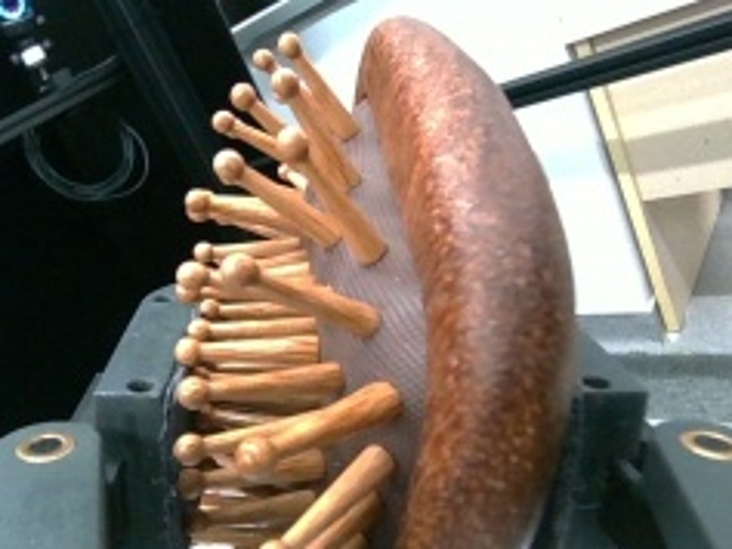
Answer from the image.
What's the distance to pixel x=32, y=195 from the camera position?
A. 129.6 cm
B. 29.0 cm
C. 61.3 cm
A
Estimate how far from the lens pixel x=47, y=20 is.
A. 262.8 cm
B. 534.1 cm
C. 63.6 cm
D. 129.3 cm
D
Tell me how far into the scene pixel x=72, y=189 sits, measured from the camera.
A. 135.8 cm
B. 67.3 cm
A
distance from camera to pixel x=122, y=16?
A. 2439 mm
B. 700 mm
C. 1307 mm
C
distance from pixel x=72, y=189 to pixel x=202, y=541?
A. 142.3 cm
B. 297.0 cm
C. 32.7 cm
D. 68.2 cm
A
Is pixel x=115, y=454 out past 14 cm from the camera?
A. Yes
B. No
B
